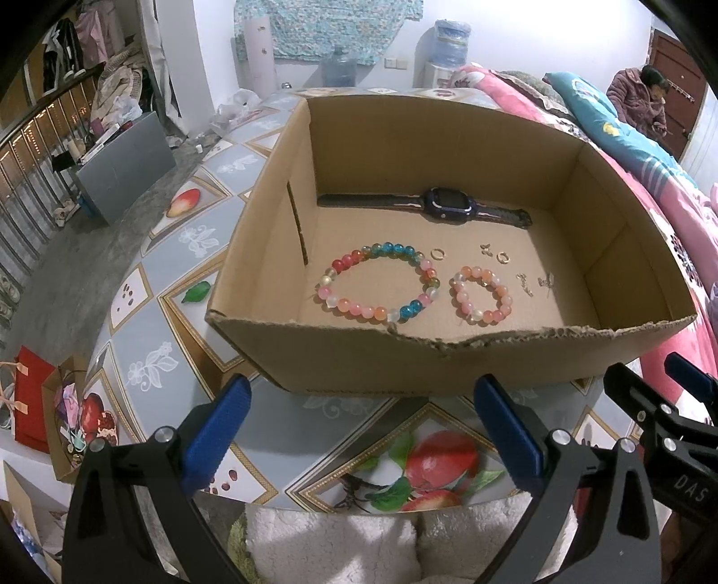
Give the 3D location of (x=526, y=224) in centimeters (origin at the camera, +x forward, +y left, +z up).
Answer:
(26.0, -18.7, 8.7)

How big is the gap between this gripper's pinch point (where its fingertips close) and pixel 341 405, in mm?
60

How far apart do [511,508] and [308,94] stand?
29.90 inches

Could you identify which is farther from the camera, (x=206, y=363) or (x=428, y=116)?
(x=428, y=116)

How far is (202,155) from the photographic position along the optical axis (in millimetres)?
1278

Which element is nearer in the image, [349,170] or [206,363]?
[206,363]

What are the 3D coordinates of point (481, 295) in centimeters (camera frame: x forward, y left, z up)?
(22.0, -10.5, 0.6)

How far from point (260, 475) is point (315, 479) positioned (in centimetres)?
3.7

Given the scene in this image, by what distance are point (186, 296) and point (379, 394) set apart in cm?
19.2

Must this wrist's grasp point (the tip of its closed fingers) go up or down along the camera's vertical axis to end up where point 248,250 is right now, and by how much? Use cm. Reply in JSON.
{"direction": "up", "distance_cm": 5.8}

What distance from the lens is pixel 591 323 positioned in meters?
0.199

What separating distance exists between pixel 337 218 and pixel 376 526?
269 mm

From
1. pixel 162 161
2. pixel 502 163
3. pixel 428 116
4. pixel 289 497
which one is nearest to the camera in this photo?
pixel 289 497

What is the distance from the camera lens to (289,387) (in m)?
0.160

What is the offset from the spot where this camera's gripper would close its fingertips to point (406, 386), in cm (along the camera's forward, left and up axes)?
(1.7, -2.7, -1.2)

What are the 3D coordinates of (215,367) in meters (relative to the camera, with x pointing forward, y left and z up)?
(0.188, 0.111, -0.050)

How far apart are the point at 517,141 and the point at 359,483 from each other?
33.0cm

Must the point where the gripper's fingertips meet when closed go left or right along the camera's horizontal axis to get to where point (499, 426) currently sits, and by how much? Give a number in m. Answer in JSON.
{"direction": "right", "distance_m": 0.049}

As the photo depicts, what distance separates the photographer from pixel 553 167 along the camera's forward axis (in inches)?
8.78

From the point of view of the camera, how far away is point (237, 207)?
0.920 feet

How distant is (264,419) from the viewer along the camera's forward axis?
17.1 centimetres

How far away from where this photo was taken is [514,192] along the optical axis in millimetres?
265

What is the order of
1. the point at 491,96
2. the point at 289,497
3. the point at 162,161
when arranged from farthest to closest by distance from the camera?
the point at 162,161 → the point at 491,96 → the point at 289,497

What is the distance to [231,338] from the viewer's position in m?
0.095

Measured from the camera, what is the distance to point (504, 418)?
0.257ft

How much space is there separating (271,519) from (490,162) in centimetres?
37.1

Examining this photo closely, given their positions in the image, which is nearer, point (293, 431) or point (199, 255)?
point (293, 431)
